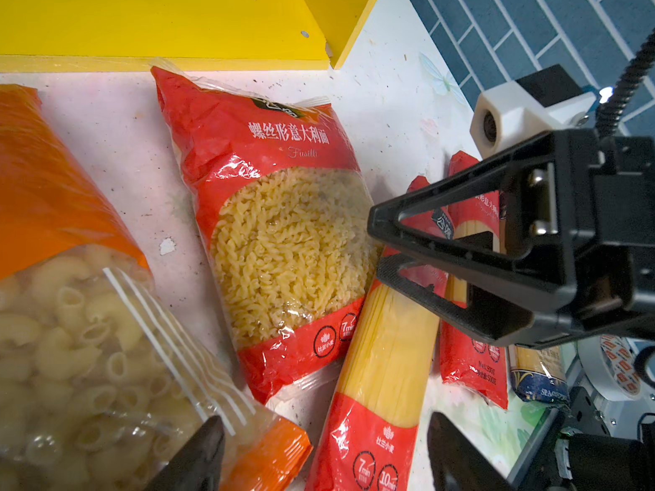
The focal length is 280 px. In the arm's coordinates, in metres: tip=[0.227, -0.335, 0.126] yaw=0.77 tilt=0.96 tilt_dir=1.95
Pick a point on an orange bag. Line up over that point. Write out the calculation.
Orange bag: at (77, 383)
Where the gripper would land: (270, 416)
Error right in the picture ≈ -0.076 m
Error up in the picture ≈ 0.014 m
Picture right, in the arm's axes = (cos(yaw), sin(yaw)) = (cos(0.77), sin(0.77)) = (0.718, 0.696)
Picture up, in the arm's axes = (-sin(yaw), cos(yaw)) = (-0.696, 0.718)
Move = error right × picture right + error up × picture up = -0.076 × (0.718, 0.696) + 0.014 × (-0.696, 0.718) = (-0.064, -0.043) m
Target = tip + move = (0.227, -0.335) + (-0.064, -0.043) = (0.163, -0.378) m
Length of the move = √((-0.064)² + (-0.043)²) = 0.077 m
Lined up already (within 0.02 m)? 0.077 ≥ 0.02, so no
